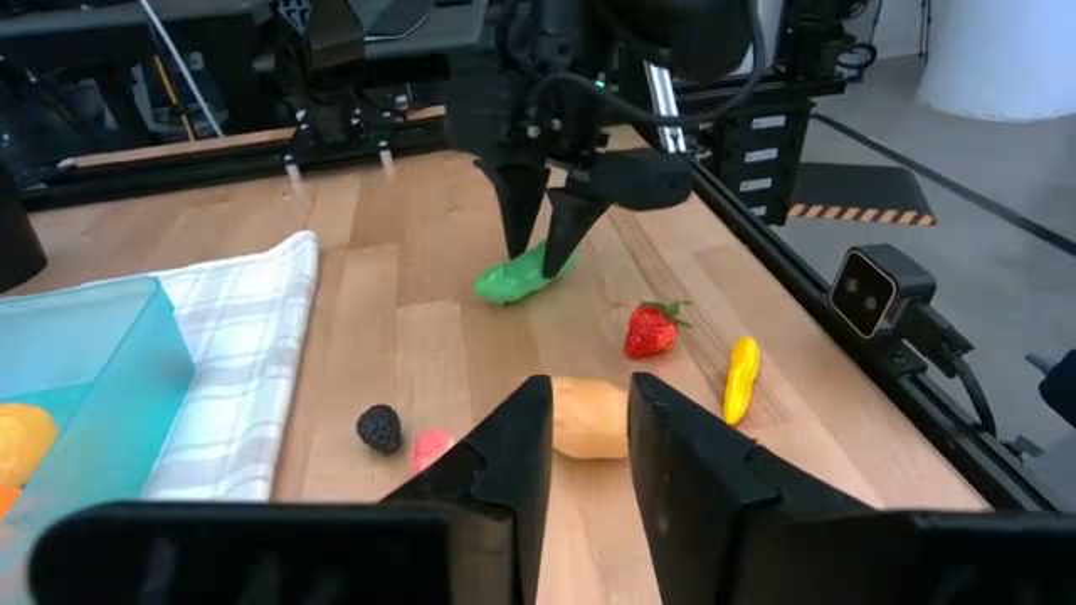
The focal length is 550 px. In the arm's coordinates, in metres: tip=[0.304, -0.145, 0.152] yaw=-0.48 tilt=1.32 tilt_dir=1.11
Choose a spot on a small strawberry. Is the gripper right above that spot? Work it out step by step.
Small strawberry: pixel (653, 330)
Where the gripper would land: below the image
Gap right in the image ≈ 0.048 m
Gap up in the image ≈ 0.186 m
Image right, in the arm's axes = (cos(yaw), sin(yaw)) = (cos(-0.48), sin(-0.48)) = (0.887, -0.462)
Image up, in the arm's axes = (-sin(yaw), cos(yaw)) = (0.462, 0.887)
Move = gap right × image right + gap up × image up = 0.048 × (0.887, -0.462) + 0.186 × (0.462, 0.887) = (0.129, 0.143) m
Goal = tip + move = (0.304, -0.145) + (0.129, 0.143) = (0.433, -0.002) m
Distance to move = √(0.129² + 0.143²) = 0.193 m
Lined up (within 0.02 m)? 0.193 ≥ 0.02, so no
